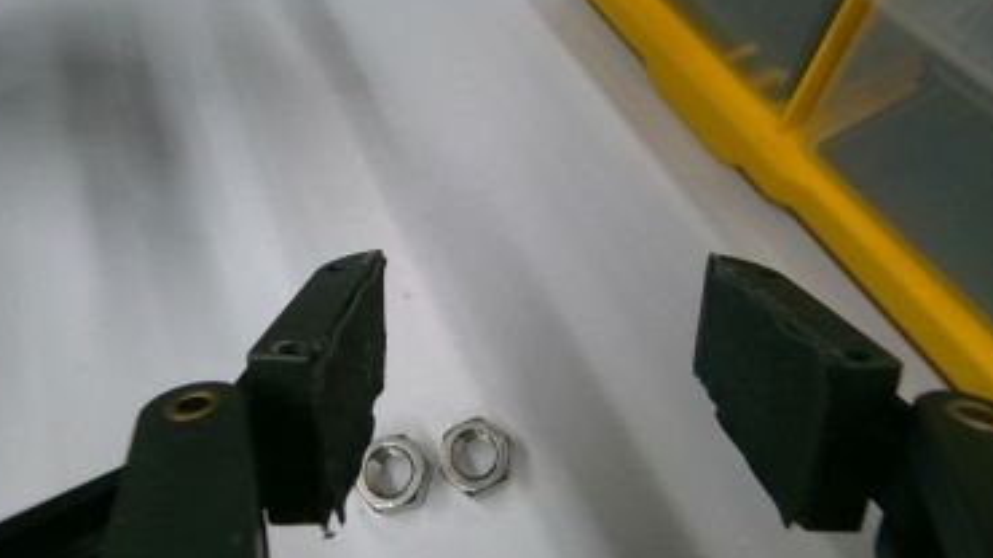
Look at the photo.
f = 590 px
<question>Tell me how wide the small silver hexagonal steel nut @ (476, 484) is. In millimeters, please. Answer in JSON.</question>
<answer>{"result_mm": 22}</answer>
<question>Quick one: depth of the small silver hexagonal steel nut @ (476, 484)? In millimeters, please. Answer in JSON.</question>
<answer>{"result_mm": 176}</answer>
